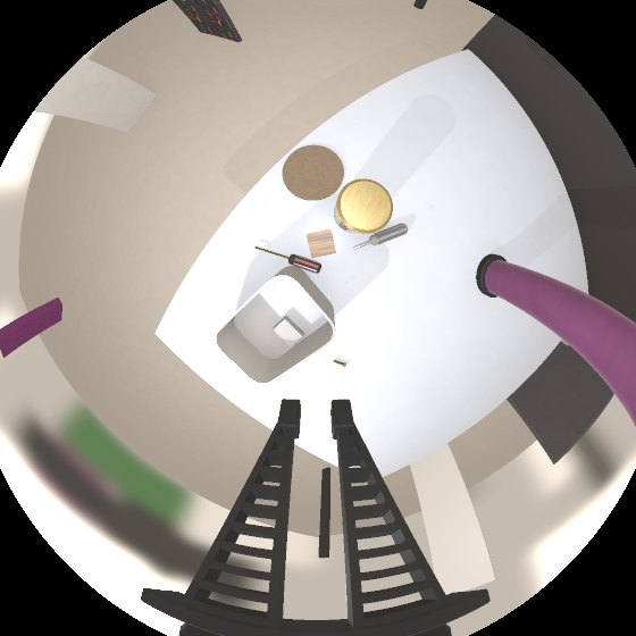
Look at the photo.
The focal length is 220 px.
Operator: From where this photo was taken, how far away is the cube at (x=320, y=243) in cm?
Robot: 31.8 cm.
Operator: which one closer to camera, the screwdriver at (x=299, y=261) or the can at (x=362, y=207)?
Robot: The can.
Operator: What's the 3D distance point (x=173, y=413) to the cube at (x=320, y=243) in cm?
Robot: 229.5 cm.
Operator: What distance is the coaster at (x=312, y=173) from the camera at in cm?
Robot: 30.5 cm.
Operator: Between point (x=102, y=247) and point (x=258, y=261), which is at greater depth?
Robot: Point (x=102, y=247).
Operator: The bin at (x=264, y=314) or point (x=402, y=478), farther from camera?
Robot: Point (x=402, y=478).
